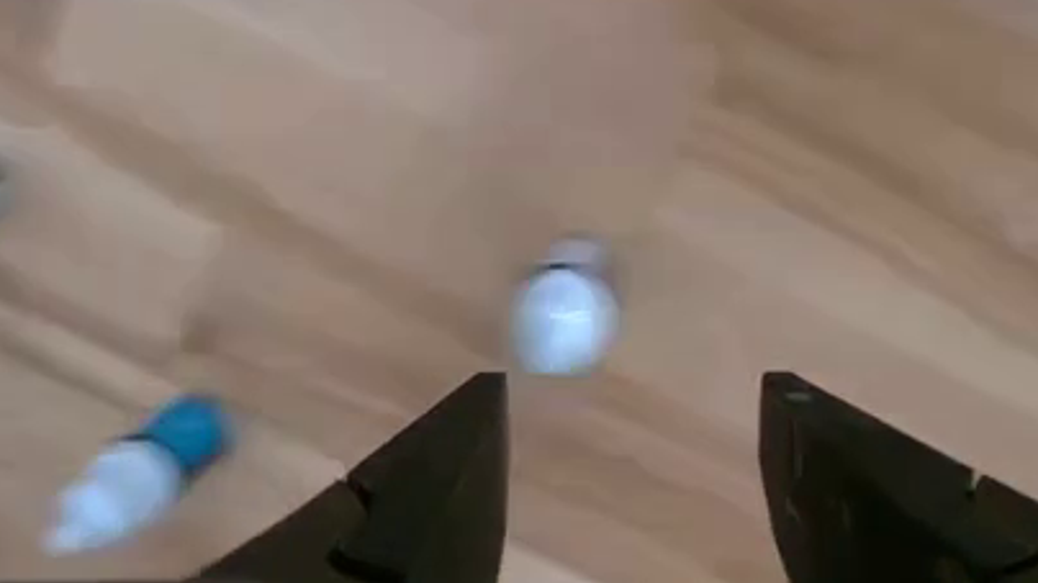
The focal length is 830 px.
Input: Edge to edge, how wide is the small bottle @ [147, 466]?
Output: 1.9 cm
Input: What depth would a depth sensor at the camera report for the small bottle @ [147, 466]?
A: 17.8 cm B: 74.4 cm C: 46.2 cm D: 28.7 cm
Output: A
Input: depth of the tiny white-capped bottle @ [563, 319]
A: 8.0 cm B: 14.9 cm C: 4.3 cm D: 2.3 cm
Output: B
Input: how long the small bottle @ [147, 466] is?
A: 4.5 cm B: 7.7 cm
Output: A
